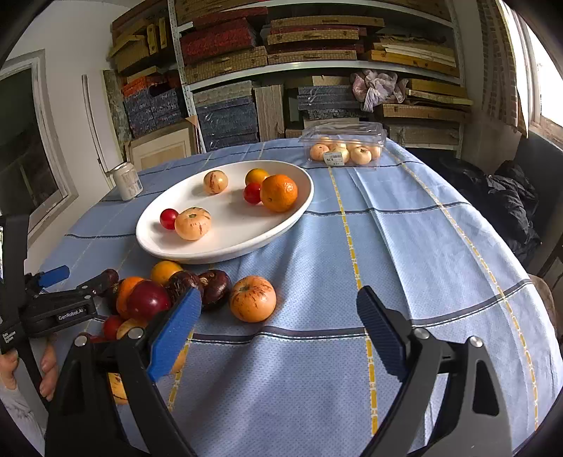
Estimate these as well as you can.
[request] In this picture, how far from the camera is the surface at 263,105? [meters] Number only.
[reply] 1.199
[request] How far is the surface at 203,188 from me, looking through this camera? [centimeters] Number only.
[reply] 37.7
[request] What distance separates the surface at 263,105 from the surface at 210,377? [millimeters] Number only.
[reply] 1401
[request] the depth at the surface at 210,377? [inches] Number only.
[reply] 5.3
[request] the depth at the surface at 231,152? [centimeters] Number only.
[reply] 57.6
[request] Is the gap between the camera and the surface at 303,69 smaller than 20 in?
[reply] nope
